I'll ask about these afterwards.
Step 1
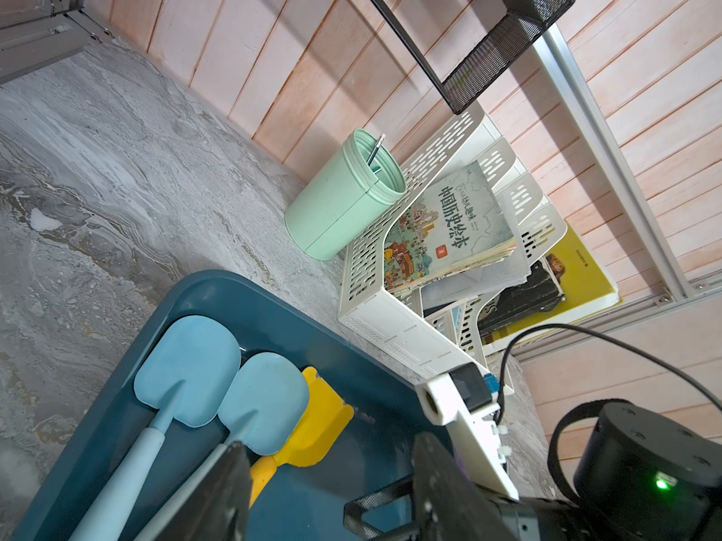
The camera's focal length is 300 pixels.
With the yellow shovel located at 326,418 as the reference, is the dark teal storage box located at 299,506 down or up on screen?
down
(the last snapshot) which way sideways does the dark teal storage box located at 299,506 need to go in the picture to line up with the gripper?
right
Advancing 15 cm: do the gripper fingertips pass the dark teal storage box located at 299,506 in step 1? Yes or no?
yes
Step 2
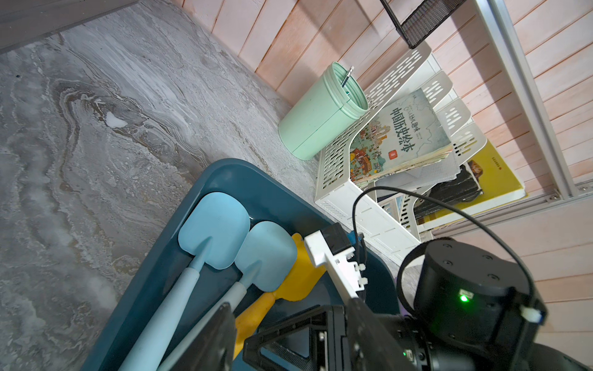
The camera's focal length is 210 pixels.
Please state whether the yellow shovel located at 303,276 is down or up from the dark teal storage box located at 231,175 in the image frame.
down
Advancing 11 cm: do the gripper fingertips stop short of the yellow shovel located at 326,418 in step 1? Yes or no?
yes
